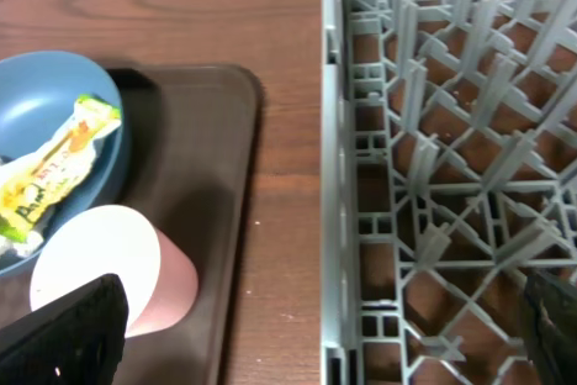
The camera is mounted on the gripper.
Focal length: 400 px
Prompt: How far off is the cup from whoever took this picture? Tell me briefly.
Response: Roughly 22.9 cm from the viewpoint.

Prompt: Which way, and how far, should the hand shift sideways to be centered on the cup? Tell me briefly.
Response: Looks like 11.9 cm left.

